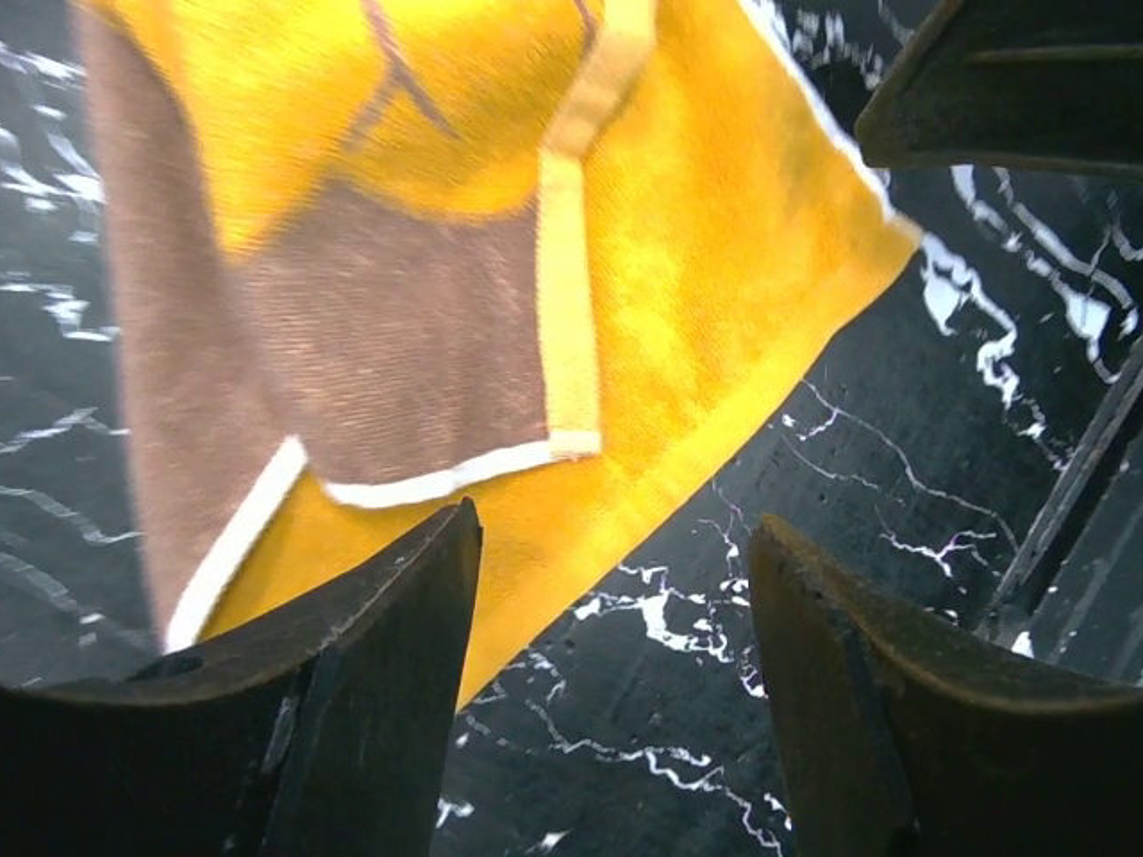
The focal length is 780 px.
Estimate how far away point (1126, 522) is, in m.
0.285
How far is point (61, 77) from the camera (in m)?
0.185
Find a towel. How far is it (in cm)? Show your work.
Pixel: (509, 232)
Edge pixels: (120, 351), (820, 351)
Size in pixels = 820 − 120 = 700 px
Real size ≈ 19.4 cm
Distance = focal length × real size / size in pixels = 780 × 19.4 / 700 = 21.6 cm
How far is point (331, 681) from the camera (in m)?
0.080
